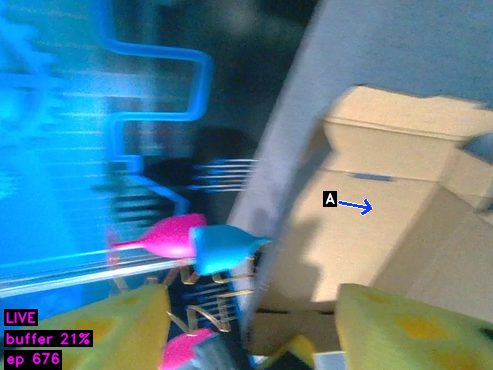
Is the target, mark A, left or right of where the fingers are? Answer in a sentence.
For mark A, it's right.

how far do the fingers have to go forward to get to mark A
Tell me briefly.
About 160 millimeters.

